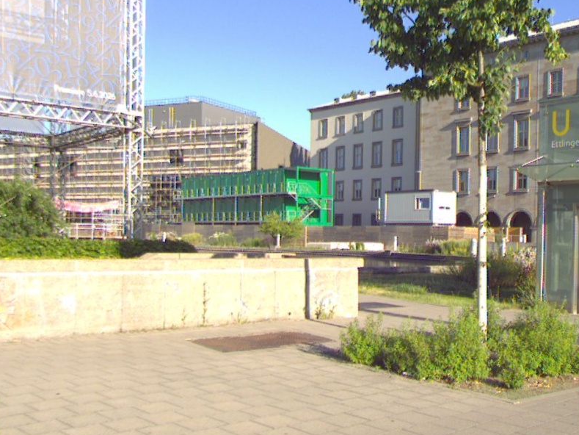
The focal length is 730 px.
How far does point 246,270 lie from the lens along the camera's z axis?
10.8 meters

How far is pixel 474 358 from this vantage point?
708cm

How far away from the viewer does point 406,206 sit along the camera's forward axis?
211 ft

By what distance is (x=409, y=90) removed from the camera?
861cm

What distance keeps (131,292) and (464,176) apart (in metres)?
69.6

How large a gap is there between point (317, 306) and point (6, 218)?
7.39 meters

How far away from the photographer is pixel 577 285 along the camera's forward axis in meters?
14.1

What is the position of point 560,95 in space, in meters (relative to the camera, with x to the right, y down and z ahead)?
(5.58, -2.41, 14.67)

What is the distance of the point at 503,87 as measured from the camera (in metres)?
8.01

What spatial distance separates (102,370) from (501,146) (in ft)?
219

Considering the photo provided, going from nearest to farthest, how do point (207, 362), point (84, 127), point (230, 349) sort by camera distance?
1. point (207, 362)
2. point (230, 349)
3. point (84, 127)

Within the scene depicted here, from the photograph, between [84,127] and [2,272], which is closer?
[2,272]

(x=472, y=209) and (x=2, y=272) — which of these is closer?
(x=2, y=272)

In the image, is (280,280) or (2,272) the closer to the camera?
(2,272)

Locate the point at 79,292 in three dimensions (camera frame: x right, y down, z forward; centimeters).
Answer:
(-259, 90, 930)

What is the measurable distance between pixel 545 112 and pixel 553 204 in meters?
1.85

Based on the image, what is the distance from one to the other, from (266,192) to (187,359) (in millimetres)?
70943

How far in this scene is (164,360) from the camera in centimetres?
765

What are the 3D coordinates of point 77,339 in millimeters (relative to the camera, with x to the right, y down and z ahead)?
(-2486, 1402, 8830)

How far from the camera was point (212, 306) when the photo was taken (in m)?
10.4

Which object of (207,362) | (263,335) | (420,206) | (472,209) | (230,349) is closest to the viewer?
(207,362)

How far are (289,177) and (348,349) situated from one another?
69.7 meters

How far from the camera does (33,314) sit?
29.5ft
